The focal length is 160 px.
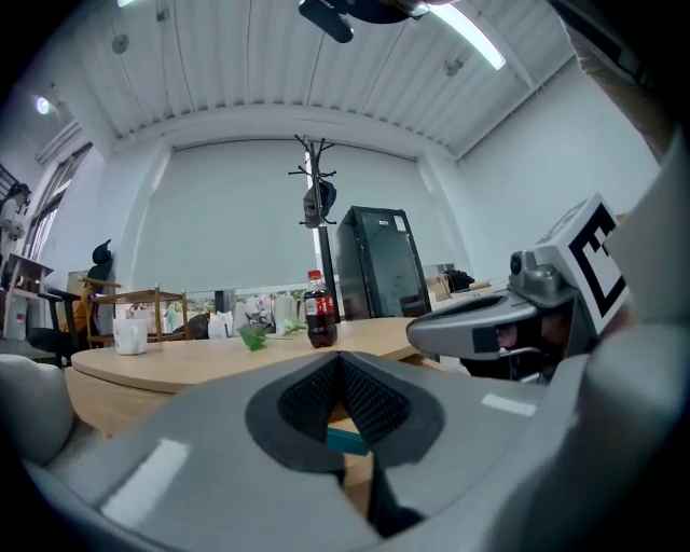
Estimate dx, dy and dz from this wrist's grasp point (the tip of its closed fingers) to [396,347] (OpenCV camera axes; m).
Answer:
(0.077, 0.064, 0.125)

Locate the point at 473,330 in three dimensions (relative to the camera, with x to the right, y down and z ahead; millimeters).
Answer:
(92, 40, 92)

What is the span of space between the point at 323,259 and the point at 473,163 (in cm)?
339.8

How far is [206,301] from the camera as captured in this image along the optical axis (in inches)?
42.41

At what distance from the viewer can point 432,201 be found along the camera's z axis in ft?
6.81

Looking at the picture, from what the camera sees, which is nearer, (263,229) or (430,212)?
(263,229)

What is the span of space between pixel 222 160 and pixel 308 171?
0.99 m

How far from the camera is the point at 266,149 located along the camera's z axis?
1.51 metres

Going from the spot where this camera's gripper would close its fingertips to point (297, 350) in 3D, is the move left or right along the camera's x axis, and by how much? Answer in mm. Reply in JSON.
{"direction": "left", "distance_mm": 99}

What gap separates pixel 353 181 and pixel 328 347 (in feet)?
6.02

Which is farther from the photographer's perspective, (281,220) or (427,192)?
(427,192)

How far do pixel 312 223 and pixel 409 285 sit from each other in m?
0.68

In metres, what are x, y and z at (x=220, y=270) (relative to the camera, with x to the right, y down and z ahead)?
(-0.960, -0.024, 1.114)

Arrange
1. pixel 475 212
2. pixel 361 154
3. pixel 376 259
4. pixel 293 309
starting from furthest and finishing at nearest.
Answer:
pixel 475 212
pixel 361 154
pixel 293 309
pixel 376 259

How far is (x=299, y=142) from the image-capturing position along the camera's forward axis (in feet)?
5.48

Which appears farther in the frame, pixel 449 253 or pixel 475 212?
pixel 475 212

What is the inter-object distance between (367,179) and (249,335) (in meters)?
1.98

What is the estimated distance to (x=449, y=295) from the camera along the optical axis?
150.8cm

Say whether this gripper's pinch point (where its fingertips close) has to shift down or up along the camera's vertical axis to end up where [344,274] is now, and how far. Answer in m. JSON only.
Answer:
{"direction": "up", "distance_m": 0.045}

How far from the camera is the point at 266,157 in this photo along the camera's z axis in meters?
1.48

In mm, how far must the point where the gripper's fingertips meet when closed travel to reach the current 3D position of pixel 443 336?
72

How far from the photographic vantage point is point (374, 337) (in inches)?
12.96

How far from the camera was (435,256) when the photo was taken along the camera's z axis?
1.78m

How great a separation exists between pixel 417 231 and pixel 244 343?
1944 mm

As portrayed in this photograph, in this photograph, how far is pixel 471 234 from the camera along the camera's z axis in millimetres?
1850

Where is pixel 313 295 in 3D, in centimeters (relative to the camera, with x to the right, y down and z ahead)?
(-5.8, 4.6, 32.0)

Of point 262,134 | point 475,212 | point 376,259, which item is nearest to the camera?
point 376,259
